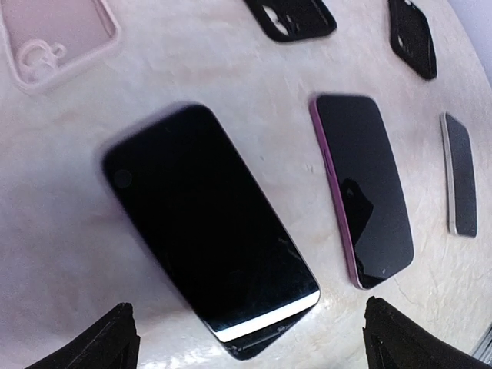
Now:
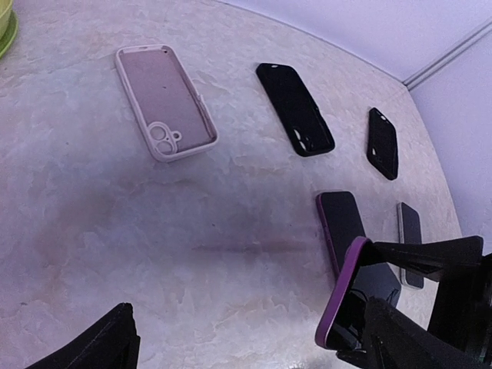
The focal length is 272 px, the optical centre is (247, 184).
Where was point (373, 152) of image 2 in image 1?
[400, 42]
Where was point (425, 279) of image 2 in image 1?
[477, 222]
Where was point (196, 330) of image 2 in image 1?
hidden
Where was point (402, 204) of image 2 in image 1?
[446, 114]
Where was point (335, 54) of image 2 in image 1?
out of view
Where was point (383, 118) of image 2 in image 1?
[407, 2]
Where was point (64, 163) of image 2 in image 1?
out of view
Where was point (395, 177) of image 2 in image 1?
[434, 76]
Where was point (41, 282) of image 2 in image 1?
out of view
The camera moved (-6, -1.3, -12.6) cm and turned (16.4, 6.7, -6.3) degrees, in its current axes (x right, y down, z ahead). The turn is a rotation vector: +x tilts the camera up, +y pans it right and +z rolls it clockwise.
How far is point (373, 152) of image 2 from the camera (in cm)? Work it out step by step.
In image 1: (400, 42)
Lens distortion: too large to triangulate
Estimated depth ~ 43.6 cm
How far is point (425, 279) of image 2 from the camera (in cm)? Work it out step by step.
In image 1: (477, 222)
Lens distortion: too large to triangulate
Estimated depth ~ 39.3 cm
